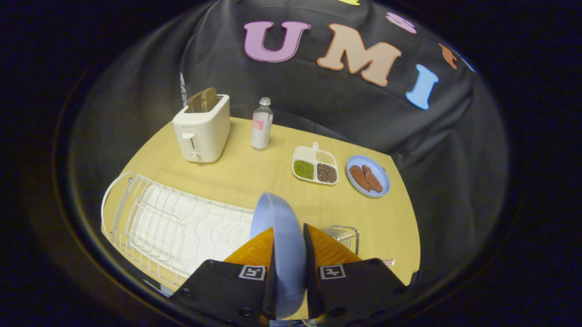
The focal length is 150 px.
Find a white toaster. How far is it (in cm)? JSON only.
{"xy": [201, 127], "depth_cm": 30.2}
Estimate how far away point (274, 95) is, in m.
0.670
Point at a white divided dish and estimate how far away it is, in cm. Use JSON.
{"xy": [303, 153], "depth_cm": 50.6}
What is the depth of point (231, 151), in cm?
46.2
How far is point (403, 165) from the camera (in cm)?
75.2
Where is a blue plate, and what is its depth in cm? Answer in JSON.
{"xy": [358, 160], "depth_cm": 54.6}
